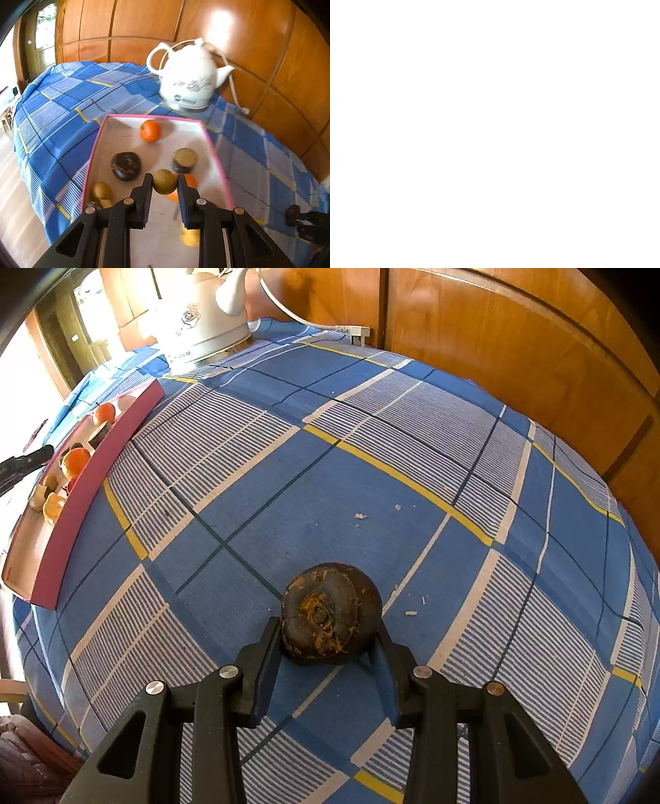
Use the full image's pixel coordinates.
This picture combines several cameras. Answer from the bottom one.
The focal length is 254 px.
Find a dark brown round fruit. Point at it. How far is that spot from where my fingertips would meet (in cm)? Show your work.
Where the fingertips would meet: at (327, 626), depth ~ 12.9 cm
Dark brown round fruit: at (330, 608), depth ~ 10.1 cm
Forward = object depth - fingertip depth = 10.1 - 12.9 = -2.8 cm
Right of the fingertips ~ 0.1 cm
Down from the fingertips ~ -1.5 cm
Distance = sqrt(forward**2 + right**2 + down**2) = sqrt((-2.8)**2 + 0.1**2 + (-1.5)**2) = 3.2 cm
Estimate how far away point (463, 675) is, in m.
0.108
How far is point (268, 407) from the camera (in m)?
0.196
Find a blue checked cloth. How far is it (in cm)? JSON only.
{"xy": [371, 473], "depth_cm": 16.1}
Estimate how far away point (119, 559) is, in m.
0.139
